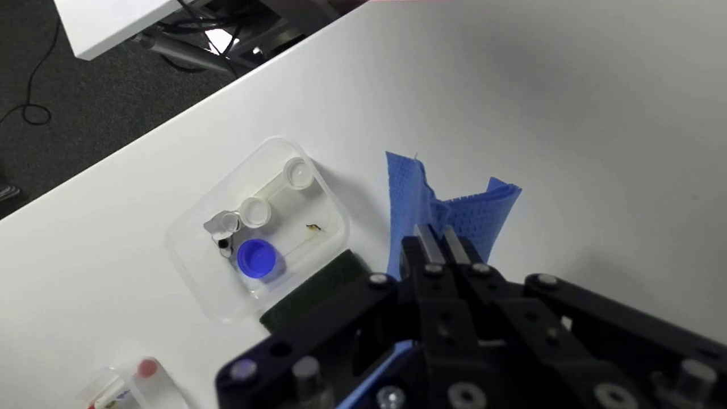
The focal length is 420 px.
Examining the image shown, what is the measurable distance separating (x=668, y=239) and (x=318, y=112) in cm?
31.0

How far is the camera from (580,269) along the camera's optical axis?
1.139ft

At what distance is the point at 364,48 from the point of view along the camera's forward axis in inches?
14.59

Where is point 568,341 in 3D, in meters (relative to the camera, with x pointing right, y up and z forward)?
(0.044, -0.029, 0.089)

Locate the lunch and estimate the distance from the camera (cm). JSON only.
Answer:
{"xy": [317, 201], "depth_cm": 39.8}

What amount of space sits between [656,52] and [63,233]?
2.003ft

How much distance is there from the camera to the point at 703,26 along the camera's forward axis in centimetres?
30.8

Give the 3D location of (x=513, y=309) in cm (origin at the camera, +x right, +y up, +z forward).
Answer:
(3.6, -2.5, 10.1)

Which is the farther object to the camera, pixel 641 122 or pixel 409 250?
pixel 641 122

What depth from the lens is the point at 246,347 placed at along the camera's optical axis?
437 millimetres

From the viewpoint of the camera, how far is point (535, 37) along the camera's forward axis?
0.336 metres

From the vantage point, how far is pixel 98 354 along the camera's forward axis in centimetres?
49.0

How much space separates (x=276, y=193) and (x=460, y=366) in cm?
34.7

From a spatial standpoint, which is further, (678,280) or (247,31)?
(247,31)

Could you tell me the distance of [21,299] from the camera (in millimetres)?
509

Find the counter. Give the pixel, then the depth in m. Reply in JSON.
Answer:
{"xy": [101, 255], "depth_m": 0.470}

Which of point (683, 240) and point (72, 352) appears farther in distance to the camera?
point (72, 352)

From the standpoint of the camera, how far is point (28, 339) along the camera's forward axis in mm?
514

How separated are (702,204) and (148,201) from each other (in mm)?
508

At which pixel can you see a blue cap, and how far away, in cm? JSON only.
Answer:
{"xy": [256, 258], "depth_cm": 41.7}
